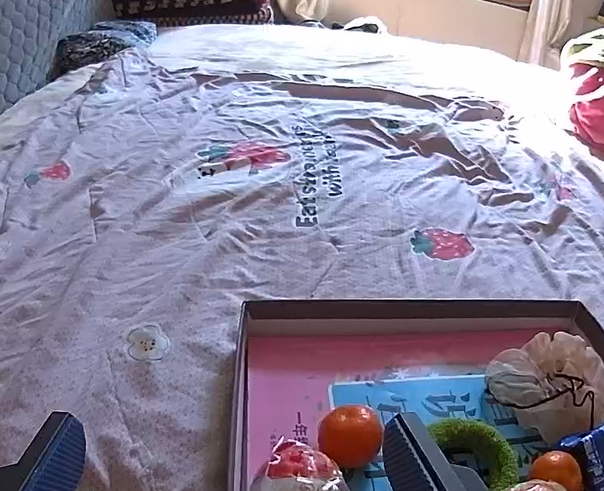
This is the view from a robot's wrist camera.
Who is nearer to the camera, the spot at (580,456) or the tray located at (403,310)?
spot at (580,456)
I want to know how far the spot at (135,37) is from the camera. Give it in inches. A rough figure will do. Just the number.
50
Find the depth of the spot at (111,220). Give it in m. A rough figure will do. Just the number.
0.47
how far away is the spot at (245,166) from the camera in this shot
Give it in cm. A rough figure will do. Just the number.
59
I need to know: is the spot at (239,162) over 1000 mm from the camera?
no
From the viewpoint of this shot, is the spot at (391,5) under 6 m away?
yes
